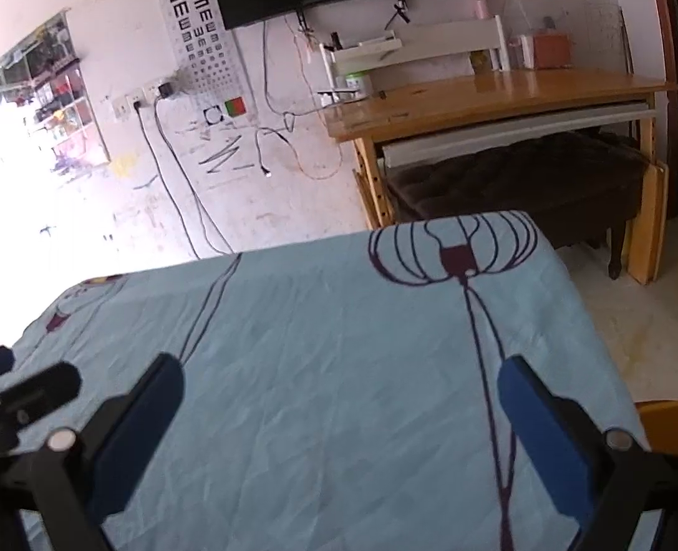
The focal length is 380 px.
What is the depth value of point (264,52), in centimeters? 128.5 cm
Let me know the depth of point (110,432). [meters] 0.070 m
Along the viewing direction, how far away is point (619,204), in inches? 39.6 in
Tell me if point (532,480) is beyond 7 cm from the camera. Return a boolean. true
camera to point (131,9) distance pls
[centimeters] 112.5 cm
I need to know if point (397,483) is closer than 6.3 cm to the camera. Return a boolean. false
